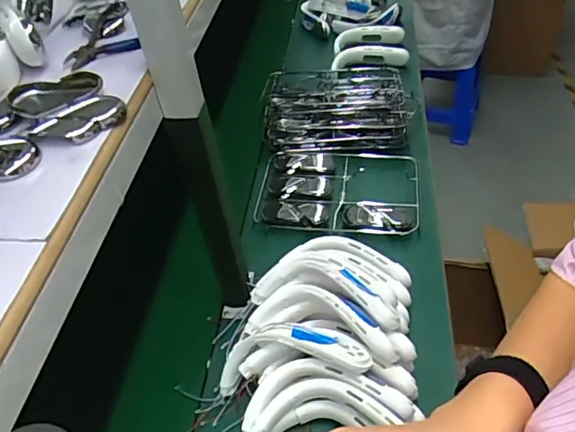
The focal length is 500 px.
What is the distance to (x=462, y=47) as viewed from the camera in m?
2.223

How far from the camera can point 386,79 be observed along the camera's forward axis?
136.5cm

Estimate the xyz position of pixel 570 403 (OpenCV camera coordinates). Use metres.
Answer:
(0.154, 0.102, 0.264)

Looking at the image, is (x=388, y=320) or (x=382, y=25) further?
(x=382, y=25)

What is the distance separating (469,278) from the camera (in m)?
1.424

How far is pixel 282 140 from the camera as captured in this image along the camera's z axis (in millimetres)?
1200

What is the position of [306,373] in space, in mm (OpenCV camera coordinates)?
(28, 222, 707)

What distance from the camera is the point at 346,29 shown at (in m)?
1.678

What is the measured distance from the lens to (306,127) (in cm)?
121.6

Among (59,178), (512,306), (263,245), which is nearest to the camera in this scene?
(59,178)

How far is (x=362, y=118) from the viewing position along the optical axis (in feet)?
3.964

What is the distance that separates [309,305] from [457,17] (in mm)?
1839

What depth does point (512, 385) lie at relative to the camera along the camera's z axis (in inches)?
12.61

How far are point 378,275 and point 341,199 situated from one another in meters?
0.247

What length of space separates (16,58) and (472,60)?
6.946ft

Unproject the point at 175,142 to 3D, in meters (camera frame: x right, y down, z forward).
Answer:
(-0.144, -0.095, 0.665)

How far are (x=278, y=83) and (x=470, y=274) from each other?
0.766 metres

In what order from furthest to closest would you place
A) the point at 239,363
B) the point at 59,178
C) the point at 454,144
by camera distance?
the point at 454,144
the point at 239,363
the point at 59,178

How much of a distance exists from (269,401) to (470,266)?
2.932ft

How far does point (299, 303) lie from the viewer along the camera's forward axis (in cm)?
78.7

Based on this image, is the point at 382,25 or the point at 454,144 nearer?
the point at 382,25

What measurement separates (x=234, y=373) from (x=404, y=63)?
1.075 meters

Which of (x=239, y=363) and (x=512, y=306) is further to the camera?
(x=512, y=306)
